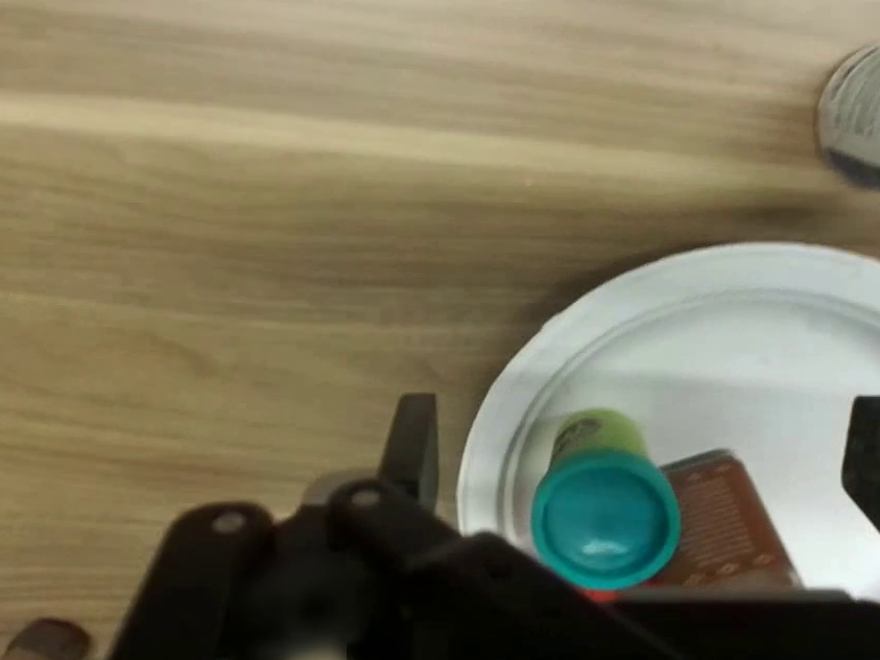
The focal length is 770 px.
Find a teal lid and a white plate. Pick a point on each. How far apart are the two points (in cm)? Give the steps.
Teal lid: at (605, 521), depth: about 26.2 cm
White plate: at (731, 344), depth: about 29.2 cm
Gap in the image plane: about 7.9 cm
Depth gap = 29.2 - 26.2 = 3.0 cm
Distance = sqrt(gap in the image plane^2 + depth gap^2) = sqrt(7.9^2 + 3.0^2) = 8.5 cm
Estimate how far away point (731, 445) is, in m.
0.310
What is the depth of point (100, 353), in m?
0.305
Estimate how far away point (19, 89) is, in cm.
27.1
